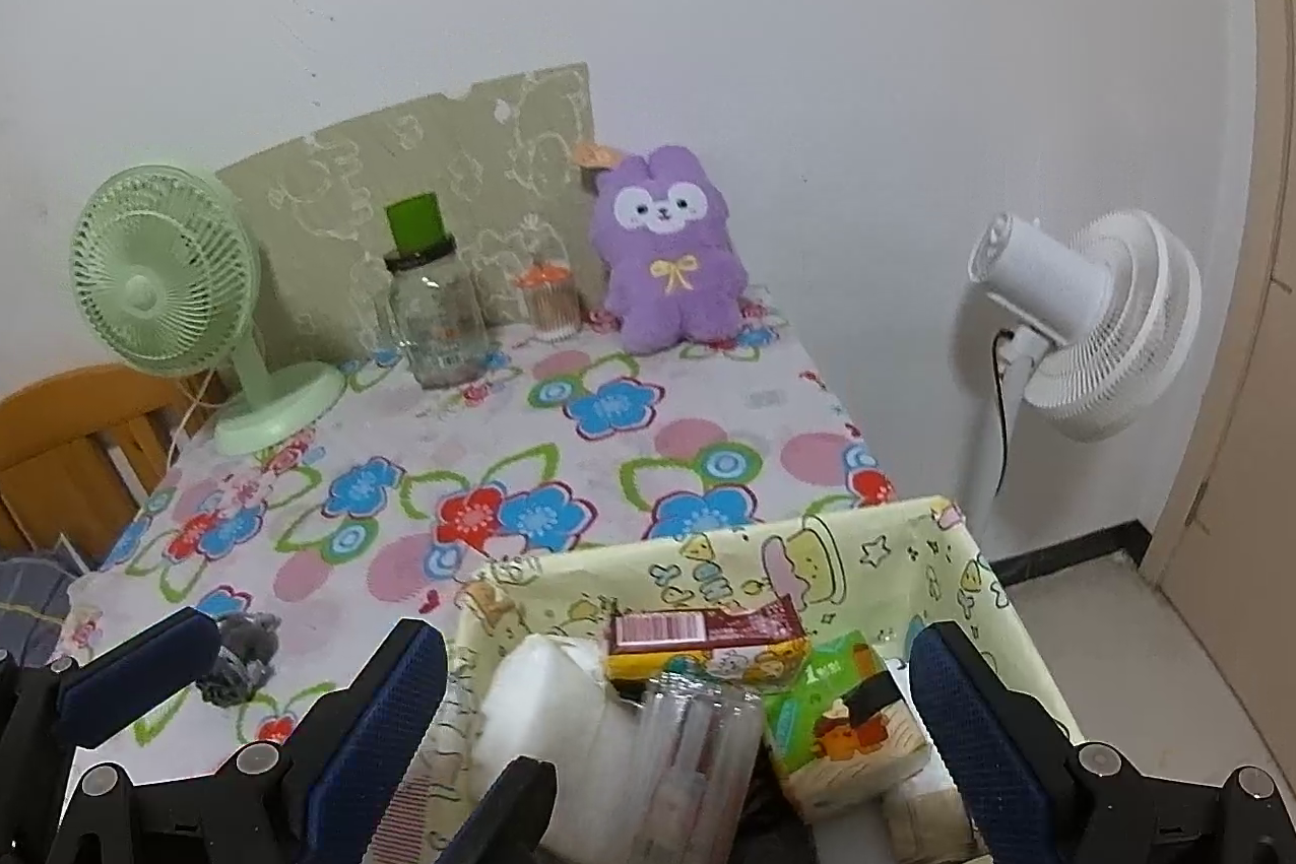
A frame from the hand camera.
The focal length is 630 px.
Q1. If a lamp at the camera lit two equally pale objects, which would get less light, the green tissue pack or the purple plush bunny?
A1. the purple plush bunny

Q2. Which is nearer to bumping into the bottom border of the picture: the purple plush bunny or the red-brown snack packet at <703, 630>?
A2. the red-brown snack packet

